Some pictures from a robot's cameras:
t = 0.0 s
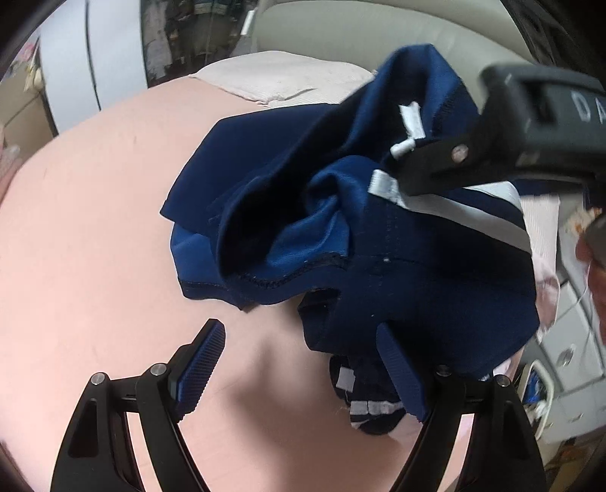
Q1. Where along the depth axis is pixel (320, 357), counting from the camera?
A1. Approximately 20.4 cm.

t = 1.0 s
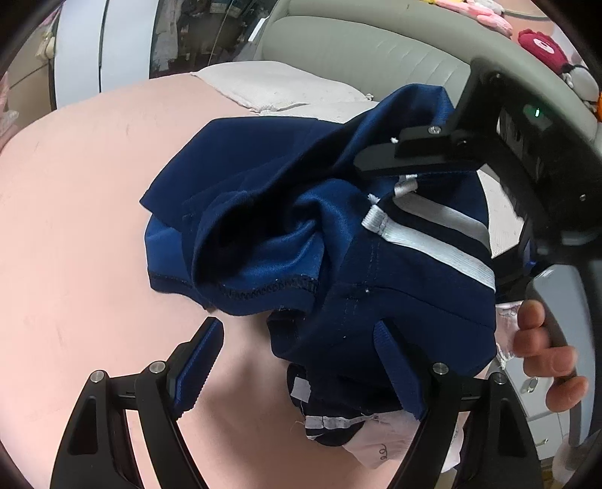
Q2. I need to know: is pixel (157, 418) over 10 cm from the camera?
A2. No.

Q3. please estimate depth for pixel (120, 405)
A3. Approximately 5.7 cm.

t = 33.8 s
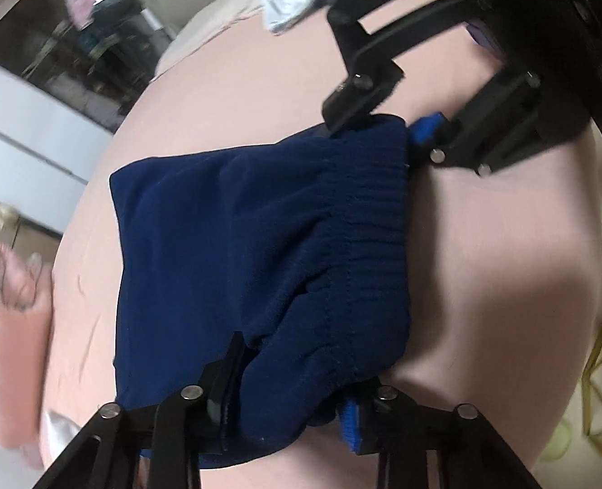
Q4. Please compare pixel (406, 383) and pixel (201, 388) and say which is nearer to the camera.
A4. Pixel (201, 388).

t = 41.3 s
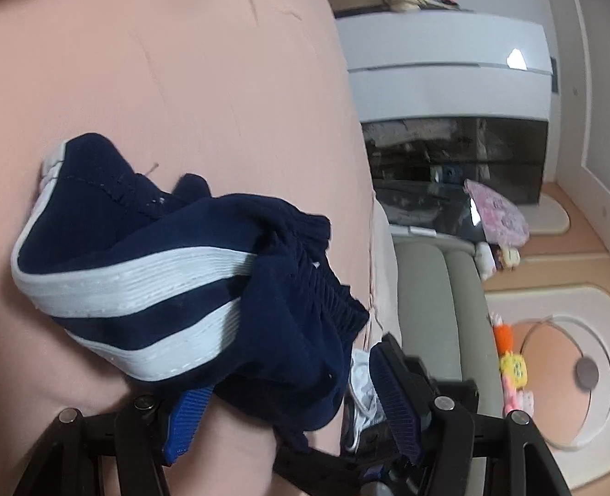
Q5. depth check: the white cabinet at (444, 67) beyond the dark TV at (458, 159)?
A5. No.

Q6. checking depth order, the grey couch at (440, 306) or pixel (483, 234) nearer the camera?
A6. The grey couch at (440, 306).

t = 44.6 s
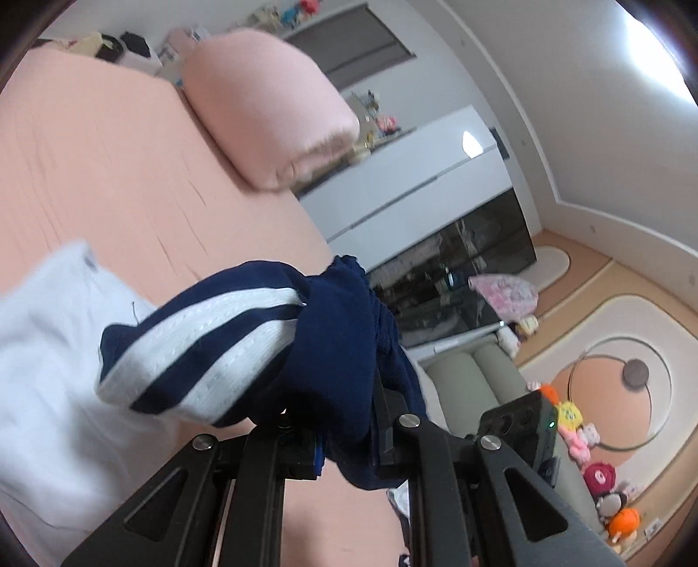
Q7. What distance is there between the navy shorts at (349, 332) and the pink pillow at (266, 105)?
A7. Approximately 73.8 cm.

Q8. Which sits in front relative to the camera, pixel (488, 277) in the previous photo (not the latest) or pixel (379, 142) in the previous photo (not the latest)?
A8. Pixel (488, 277) in the previous photo (not the latest).

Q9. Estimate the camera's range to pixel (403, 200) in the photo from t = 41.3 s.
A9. Approximately 225.1 cm.

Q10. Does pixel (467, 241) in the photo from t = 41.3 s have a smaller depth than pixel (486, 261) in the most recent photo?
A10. Yes.

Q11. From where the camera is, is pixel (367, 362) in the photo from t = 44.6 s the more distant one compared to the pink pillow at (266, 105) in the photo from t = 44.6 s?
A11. No.

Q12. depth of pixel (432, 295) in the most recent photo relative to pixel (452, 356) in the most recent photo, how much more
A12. Approximately 58.4 cm.

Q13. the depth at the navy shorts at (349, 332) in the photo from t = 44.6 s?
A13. Approximately 9.5 cm.

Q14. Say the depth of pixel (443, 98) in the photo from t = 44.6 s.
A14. Approximately 183.8 cm.

